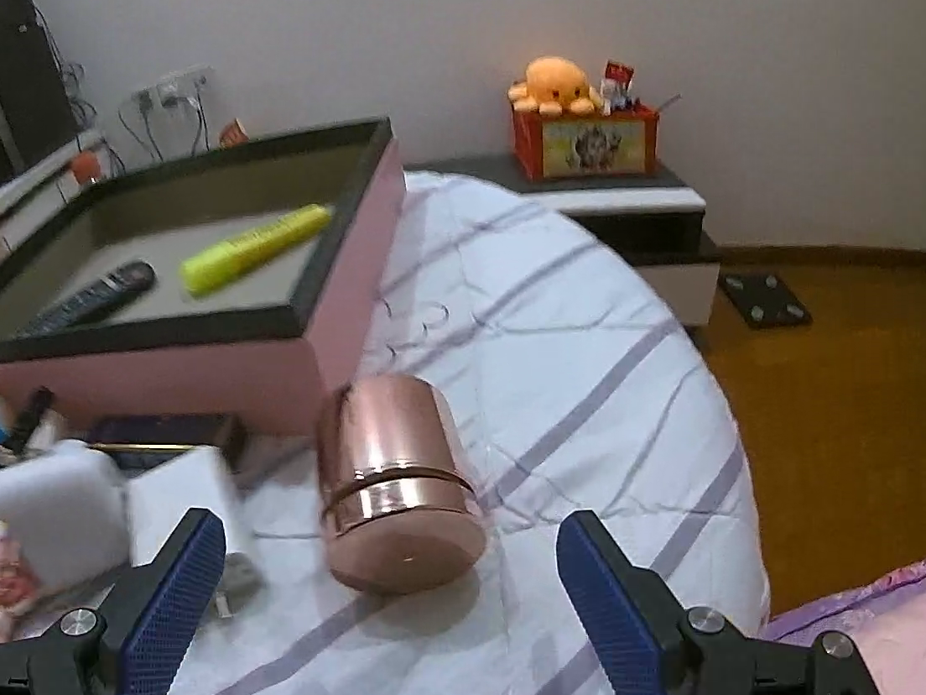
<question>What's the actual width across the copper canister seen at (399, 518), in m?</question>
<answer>About 0.039 m, judging by the image.</answer>
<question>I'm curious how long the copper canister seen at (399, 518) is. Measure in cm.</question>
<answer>Somewhere around 6.3 cm.</answer>
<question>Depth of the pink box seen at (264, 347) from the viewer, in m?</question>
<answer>That's 0.171 m.</answer>
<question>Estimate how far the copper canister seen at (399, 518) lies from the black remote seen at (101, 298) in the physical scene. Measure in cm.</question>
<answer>About 26.5 cm apart.</answer>
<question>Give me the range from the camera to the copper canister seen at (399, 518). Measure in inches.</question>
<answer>Estimated at 4.8 in.</answer>
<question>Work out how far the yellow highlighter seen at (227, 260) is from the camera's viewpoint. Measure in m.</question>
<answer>0.289 m from the camera.</answer>
